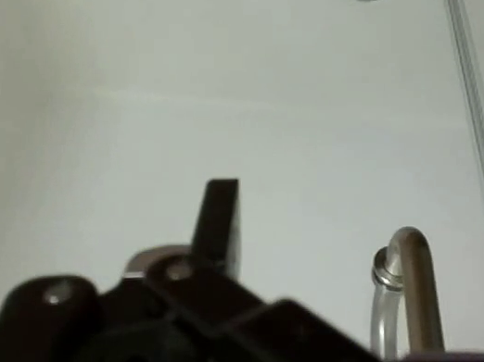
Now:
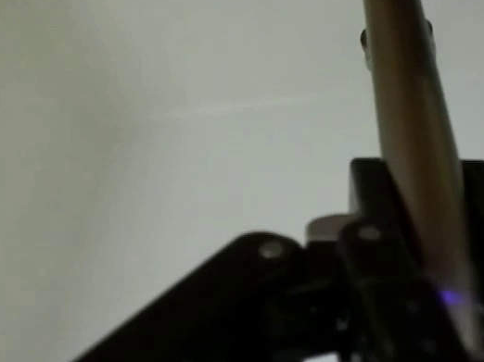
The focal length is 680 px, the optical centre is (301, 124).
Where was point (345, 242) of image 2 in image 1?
on the gripper
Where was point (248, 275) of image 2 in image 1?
on the gripper
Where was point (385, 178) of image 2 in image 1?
on the gripper
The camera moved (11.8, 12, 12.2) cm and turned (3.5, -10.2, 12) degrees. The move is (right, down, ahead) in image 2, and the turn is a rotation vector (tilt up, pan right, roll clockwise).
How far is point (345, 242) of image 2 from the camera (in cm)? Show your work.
Same point in image 1: it moves with the camera, so can't triangulate
Depth by eye ~ 12.5 cm
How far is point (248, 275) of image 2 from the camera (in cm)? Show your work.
Same point in image 1: it moves with the camera, so can't triangulate
Depth by eye ~ 11.4 cm
